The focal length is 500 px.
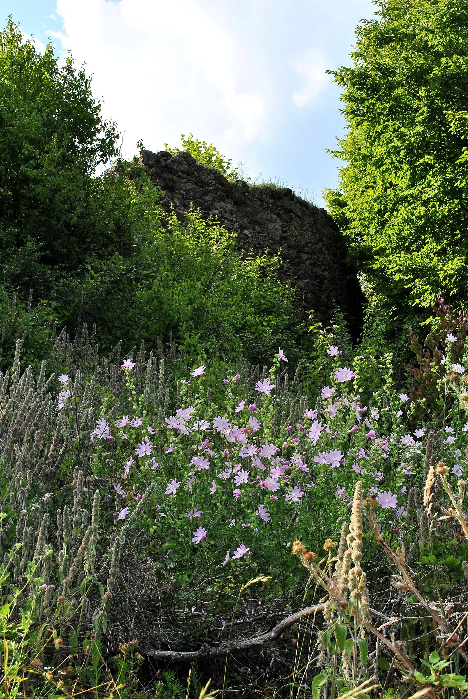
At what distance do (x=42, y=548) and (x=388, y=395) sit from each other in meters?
2.08

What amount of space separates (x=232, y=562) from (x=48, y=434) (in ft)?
4.47

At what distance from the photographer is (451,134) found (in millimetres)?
10344

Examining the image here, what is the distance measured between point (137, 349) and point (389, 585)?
209 inches

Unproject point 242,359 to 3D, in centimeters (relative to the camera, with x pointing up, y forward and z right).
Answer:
(-11, 540, 9)

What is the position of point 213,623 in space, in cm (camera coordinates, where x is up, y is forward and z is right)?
(-105, 192, -8)

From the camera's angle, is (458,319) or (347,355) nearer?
(458,319)

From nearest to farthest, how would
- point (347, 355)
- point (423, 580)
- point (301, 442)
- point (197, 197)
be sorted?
point (423, 580)
point (301, 442)
point (347, 355)
point (197, 197)

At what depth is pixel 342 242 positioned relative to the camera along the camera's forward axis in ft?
51.6

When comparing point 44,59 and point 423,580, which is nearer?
point 423,580

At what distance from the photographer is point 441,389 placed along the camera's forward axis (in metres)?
4.37

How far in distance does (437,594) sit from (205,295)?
273 inches

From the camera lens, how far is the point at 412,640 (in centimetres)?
165

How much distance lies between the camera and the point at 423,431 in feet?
8.97

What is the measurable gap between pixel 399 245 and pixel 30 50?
9.26m

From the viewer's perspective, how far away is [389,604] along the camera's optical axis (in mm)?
1845

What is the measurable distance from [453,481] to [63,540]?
6.50 feet

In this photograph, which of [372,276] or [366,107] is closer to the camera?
[366,107]

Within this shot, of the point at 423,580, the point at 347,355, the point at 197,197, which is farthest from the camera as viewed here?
the point at 197,197

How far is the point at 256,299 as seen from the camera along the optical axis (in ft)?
32.8

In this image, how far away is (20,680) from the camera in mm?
1331

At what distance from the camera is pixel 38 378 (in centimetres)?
293

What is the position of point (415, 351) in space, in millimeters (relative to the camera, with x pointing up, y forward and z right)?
(-24, 5824, 2110)
